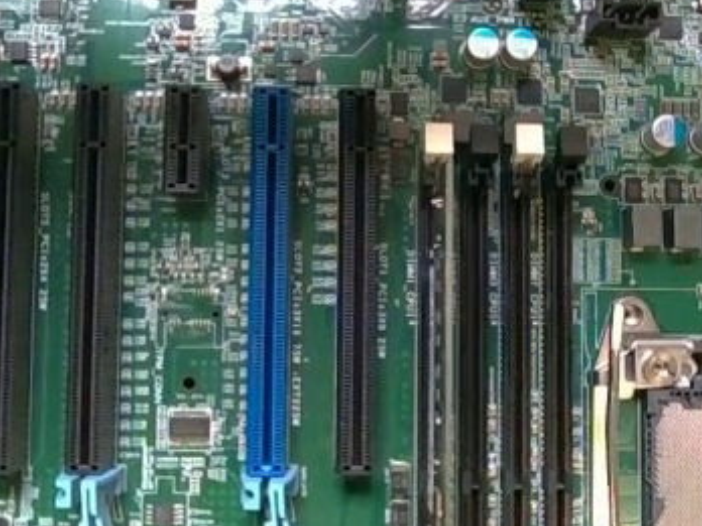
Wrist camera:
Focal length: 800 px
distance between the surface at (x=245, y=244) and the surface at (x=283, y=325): 2.3 cm
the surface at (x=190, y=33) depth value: 19.9 cm
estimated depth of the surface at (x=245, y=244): 19.5 cm
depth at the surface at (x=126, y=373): 19.3 cm
